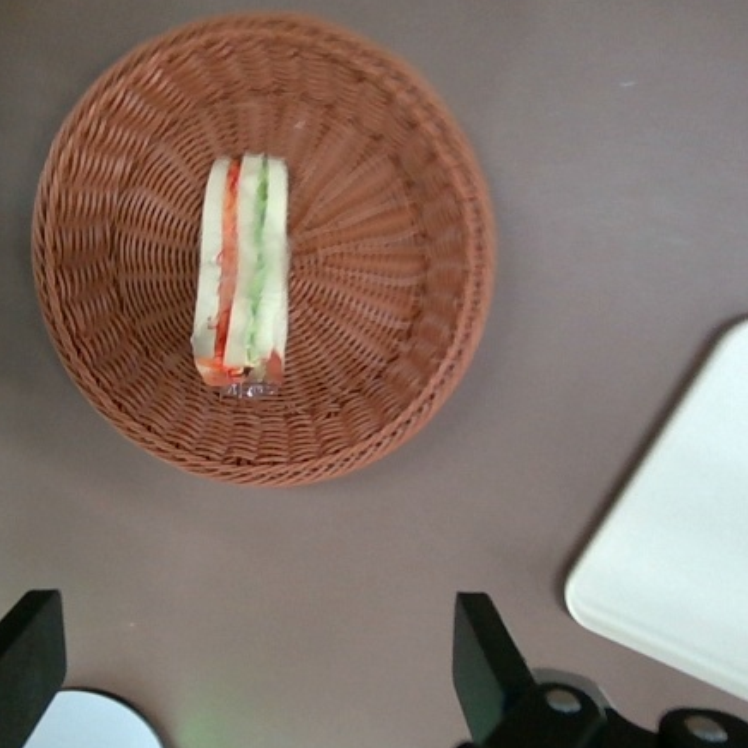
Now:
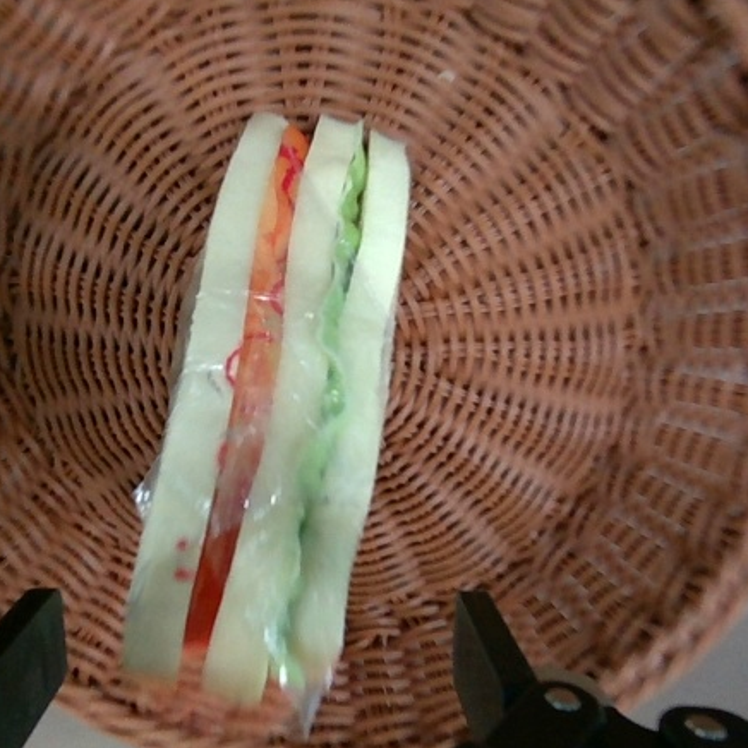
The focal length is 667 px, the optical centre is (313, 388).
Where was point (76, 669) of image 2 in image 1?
[178, 446]
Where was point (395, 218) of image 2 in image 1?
[281, 193]
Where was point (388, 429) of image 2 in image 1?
[307, 295]
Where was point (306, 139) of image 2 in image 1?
[238, 167]
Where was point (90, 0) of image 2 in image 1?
[136, 125]
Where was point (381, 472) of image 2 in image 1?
[312, 322]
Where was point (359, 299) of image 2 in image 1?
[268, 227]
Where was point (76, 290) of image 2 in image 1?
[147, 259]
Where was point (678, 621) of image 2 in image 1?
[448, 351]
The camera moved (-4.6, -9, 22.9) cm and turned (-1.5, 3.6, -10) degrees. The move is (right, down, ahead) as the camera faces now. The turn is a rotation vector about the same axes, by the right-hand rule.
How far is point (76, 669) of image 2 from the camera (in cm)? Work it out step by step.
Match in image 1: (178, 446)
Lens distortion: small
Without the rotation = (178, 446) rotated by (1.5, -3.6, 10) degrees = (128, 401)
Shift in y = 401 - 669 = -268 px
Pixels from centre = 401 - 388 = 13 px
Depth = (focal length * move down - pixels from centre * move ahead) / shift = (667 * (-9) - 13 * 22.9) / (-268) = (-6003 - 297.7) / (-268) = -6300.7 / (-268) = 23.5 cm
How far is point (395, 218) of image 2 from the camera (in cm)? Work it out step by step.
Match in image 1: (281, 193)
Lens distortion: small
Without the rotation = (281, 193) rotated by (1.5, -3.6, 10) degrees = (275, 167)
Shift in x = 275 - 395 = -120 px
Pixels from centre = 275 - 313 = -38 px
Depth = (focal length * move right - pixels from centre * move ahead) / shift = (667 * (-4.6) - (-38) * 22.9) / (-120) = (-3068.2 - (-870.2)) / (-120) = -2198 / (-120) = 18.3 cm
